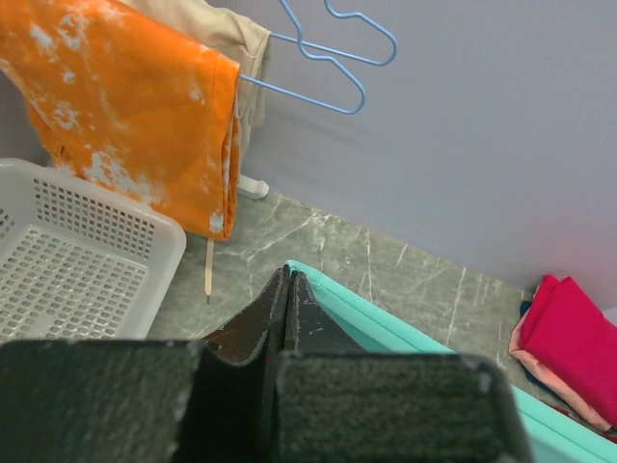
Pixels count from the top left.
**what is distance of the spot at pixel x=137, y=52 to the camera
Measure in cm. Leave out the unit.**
34.2

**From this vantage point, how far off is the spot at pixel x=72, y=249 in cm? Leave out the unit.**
54.3

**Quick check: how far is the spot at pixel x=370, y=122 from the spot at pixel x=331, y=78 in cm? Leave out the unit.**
9.2

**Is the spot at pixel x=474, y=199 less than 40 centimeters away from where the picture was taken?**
No.

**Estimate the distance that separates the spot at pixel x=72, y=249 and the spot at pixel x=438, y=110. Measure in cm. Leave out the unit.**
56.1

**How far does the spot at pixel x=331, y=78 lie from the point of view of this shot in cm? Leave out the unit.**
52.2

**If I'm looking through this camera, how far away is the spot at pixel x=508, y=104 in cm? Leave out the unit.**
50.4

